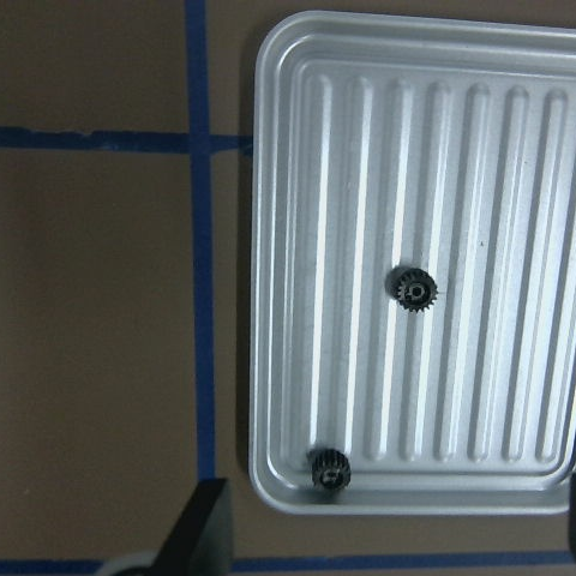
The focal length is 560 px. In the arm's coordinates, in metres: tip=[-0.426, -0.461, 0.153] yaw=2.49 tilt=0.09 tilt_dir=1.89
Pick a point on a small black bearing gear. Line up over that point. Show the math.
Small black bearing gear: pixel (415, 287)
Where the gripper would land: (358, 351)
Gap right in the image ≈ 0.031 m
Gap up in the image ≈ 0.036 m
Image right, in the arm's axes = (cos(yaw), sin(yaw)) = (cos(2.49), sin(2.49)) = (-0.795, 0.606)
Image up, in the arm's axes = (-sin(yaw), cos(yaw)) = (-0.606, -0.795)
Move = gap right × image right + gap up × image up = 0.031 × (-0.795, 0.606) + 0.036 × (-0.606, -0.795) = (-0.046, -0.010) m
Goal = tip + move = (-0.426, -0.461) + (-0.046, -0.010) = (-0.472, -0.471) m
Distance to move = √((-0.046)² + (-0.010)²) = 0.047 m
Already lined up (within 0.02 m)? 0.047 ≥ 0.02, so no
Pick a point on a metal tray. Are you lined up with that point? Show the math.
Metal tray: pixel (471, 153)
Where the gripper would land: (358, 351)
Gap right in the image ≈ 0.060 m
Gap up in the image ≈ 0.105 m
Image right, in the arm's axes = (cos(yaw), sin(yaw)) = (cos(2.49), sin(2.49)) = (-0.795, 0.606)
Image up, in the arm's axes = (-sin(yaw), cos(yaw)) = (-0.606, -0.795)
Move = gap right × image right + gap up × image up = 0.060 × (-0.795, 0.606) + 0.105 × (-0.606, -0.795) = (-0.111, -0.047) m
Goal = tip + move = (-0.426, -0.461) + (-0.111, -0.047) = (-0.537, -0.508) m
Distance to move = √((-0.111)² + (-0.047)²) = 0.121 m
Lined up (within 0.02 m)? 0.121 ≥ 0.02, so no
